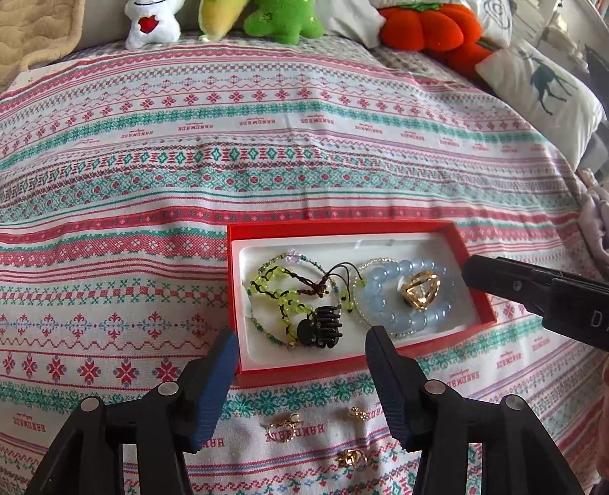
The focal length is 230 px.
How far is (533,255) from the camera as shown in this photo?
0.953ft

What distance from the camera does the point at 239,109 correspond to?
11.92 inches

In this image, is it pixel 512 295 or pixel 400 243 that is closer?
pixel 512 295

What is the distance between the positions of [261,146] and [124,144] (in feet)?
0.52

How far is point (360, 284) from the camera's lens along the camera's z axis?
0.620ft

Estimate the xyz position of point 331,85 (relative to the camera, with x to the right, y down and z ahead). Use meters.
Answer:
(0.038, -0.239, 0.339)

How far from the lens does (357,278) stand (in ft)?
0.63

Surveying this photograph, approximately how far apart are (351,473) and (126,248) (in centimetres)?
23.6

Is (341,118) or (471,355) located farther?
(341,118)

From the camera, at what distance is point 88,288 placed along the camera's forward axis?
0.540 feet

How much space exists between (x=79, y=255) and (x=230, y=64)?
310 millimetres

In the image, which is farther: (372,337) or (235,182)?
(235,182)

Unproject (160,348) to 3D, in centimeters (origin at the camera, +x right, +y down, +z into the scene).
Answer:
(-9.4, 6.0, 15.8)

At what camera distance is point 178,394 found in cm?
6.9

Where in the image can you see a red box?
(470, 284)

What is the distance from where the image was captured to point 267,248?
18.6 centimetres

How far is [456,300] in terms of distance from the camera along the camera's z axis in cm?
19.1

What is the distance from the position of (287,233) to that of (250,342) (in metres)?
0.08
